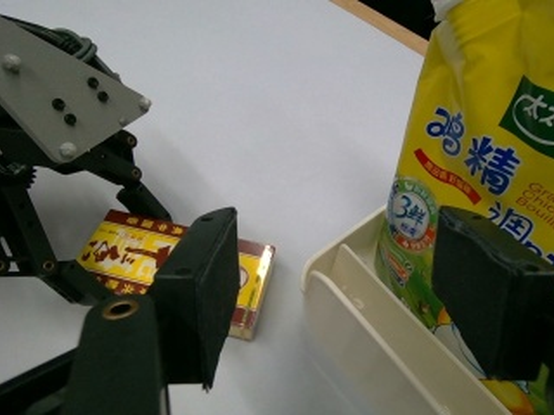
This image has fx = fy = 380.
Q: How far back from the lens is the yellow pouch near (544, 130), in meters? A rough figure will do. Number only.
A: 0.12
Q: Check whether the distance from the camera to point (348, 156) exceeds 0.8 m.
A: no
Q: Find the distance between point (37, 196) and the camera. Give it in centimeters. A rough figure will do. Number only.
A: 31
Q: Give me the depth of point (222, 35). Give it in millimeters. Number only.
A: 470
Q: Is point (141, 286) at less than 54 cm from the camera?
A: yes
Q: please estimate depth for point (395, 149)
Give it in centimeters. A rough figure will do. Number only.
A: 36
